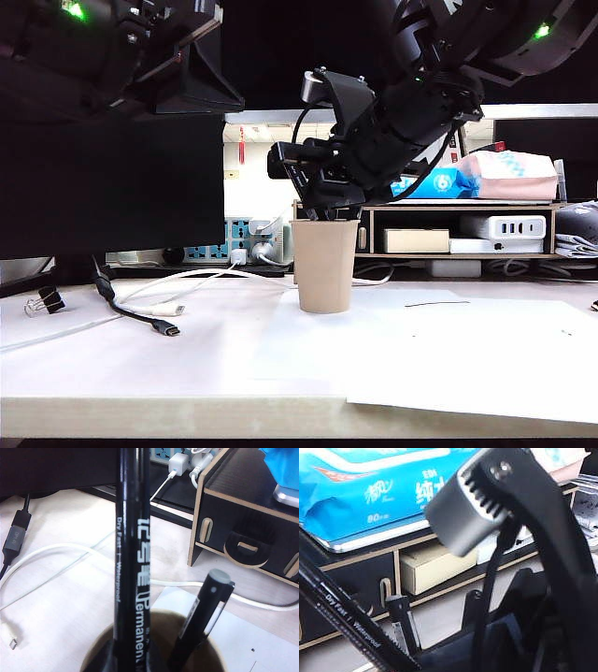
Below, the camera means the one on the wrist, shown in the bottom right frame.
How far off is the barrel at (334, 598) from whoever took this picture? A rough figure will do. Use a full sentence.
From where the picture was taken, the barrel at (334, 598) is about 22 cm away.
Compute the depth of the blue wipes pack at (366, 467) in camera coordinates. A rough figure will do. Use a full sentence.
The distance between the lens and the blue wipes pack at (366, 467) is 37 cm.
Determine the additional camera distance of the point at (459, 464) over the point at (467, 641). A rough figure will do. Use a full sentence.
Behind the point at (467, 641), at a greater camera distance, sits the point at (459, 464), by 19 cm.
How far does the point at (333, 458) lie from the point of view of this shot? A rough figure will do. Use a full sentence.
From the look of it, the point at (333, 458) is 39 cm from the camera.
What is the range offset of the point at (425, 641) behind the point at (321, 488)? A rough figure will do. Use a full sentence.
The depth of the point at (425, 641) exceeds that of the point at (321, 488) by 9 cm.
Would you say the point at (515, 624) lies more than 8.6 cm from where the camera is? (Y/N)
Y
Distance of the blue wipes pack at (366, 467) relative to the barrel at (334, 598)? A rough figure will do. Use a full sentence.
The actual distance between the barrel at (334, 598) and the blue wipes pack at (366, 467) is close to 18 cm.
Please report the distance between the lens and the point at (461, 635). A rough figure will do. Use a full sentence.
The distance from the camera to the point at (461, 635) comes out to 23 cm.
